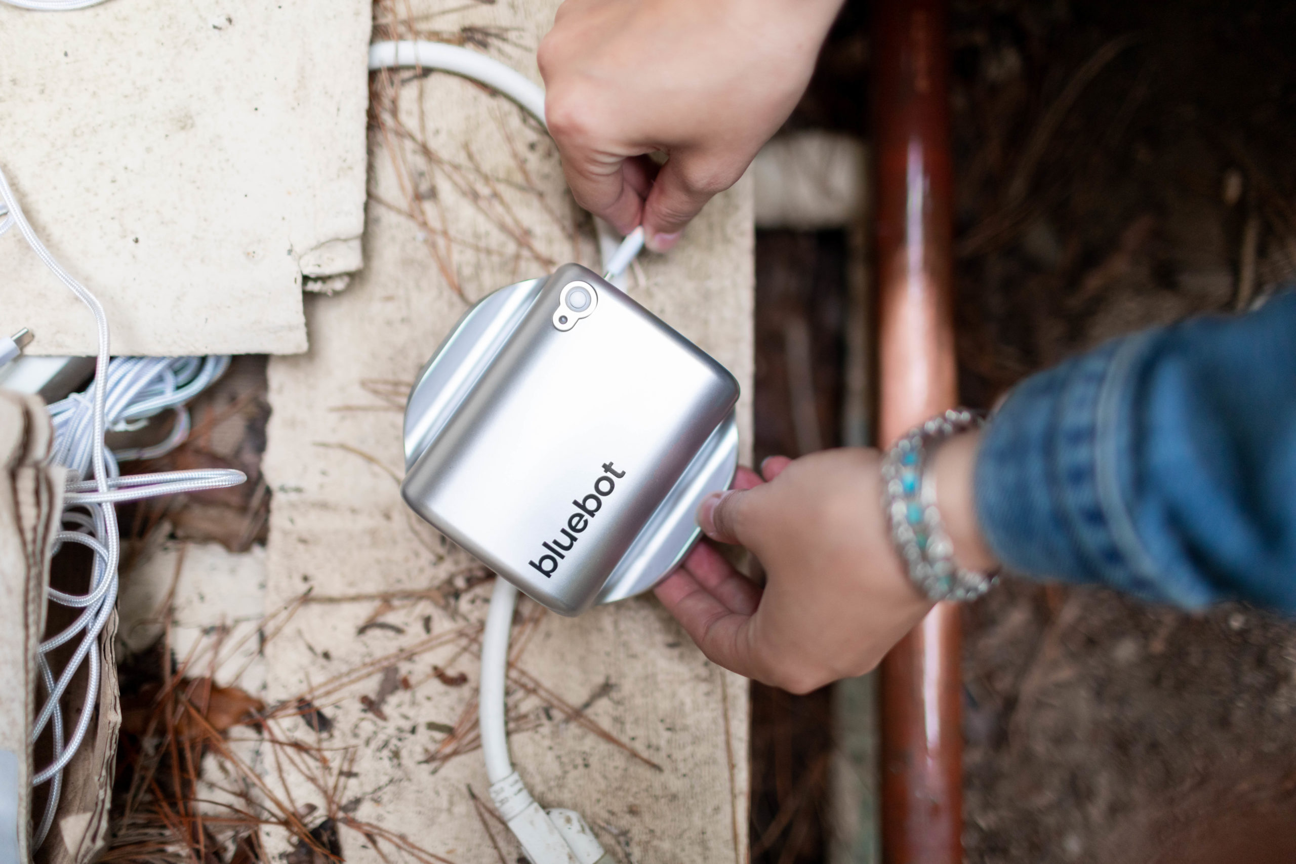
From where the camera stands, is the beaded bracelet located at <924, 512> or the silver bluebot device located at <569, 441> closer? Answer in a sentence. Of the beaded bracelet located at <924, 512> and the silver bluebot device located at <569, 441>, the camera is closer to the beaded bracelet.
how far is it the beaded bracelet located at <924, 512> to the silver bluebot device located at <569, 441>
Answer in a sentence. In the real scene, the beaded bracelet located at <924, 512> and the silver bluebot device located at <569, 441> are separated by 14.2 centimeters, point to point.
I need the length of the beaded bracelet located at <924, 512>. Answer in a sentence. The longest visible dimension of the beaded bracelet located at <924, 512> is 5.5 centimeters.
